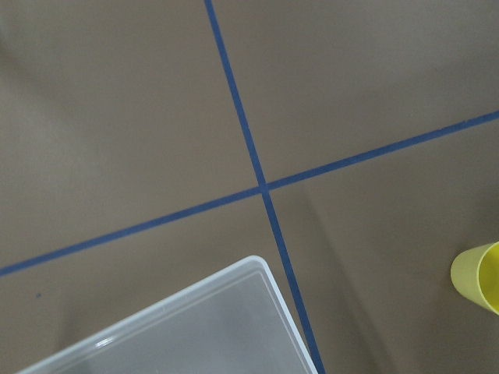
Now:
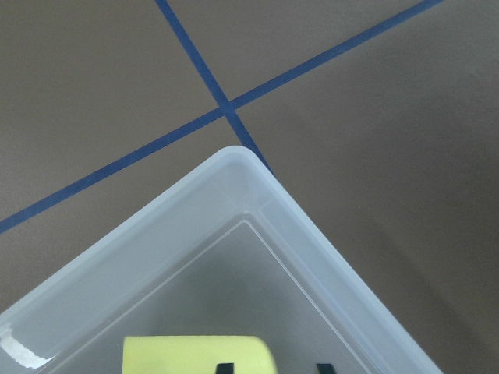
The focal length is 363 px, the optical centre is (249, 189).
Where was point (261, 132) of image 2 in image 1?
[283, 212]
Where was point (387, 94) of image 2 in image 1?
[379, 205]
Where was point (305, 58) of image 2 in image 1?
[328, 161]
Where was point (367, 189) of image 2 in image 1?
[344, 271]
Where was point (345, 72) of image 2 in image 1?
[354, 179]
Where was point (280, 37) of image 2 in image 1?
[314, 139]
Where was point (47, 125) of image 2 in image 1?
[140, 171]
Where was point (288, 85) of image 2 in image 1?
[310, 180]
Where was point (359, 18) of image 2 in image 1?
[377, 137]
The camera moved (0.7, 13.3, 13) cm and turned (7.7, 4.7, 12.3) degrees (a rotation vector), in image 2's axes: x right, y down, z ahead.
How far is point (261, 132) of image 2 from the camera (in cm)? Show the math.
Same point in image 1: (283, 212)
Lens distortion: small
With the camera's turn undone = (283, 212) rotated by (-7.7, -4.7, -12.3) degrees = (263, 256)
Parallax in y = 256 - 132 = 124 px
Pixels from centre = 256 - 189 = 67 px
Depth = (focal length · move down - pixels from centre · move ahead) / parallax = (363 · 13.3 - 67 · 13) / 124 = (4827.9 - 871) / 124 = 3956.9 / 124 = 31.9 cm
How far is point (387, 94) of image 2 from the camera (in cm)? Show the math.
Same point in image 1: (379, 205)
Lens distortion: small
With the camera's turn undone = (379, 205) rotated by (-7.7, -4.7, -12.3) degrees = (353, 228)
Parallax in y = 228 - 94 = 134 px
Pixels from centre = 228 - 189 = 39 px
Depth = (focal length · move down - pixels from centre · move ahead) / parallax = (363 · 13.3 - 39 · 13) / 134 = (4827.9 - 507) / 134 = 4320.9 / 134 = 32.2 cm
